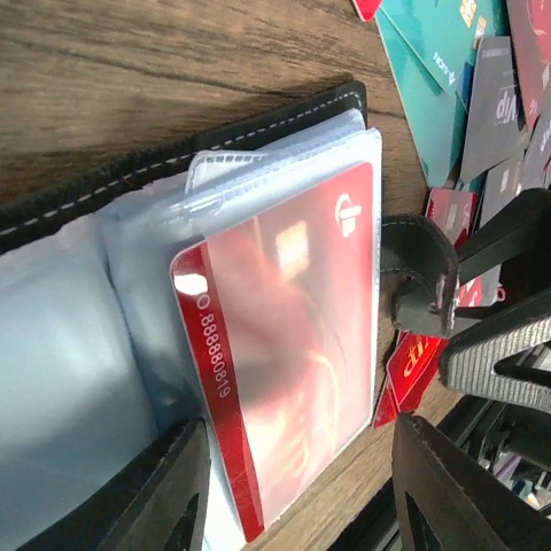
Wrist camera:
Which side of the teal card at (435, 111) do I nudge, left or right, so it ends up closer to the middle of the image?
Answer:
right
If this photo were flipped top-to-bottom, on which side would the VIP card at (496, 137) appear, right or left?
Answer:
right
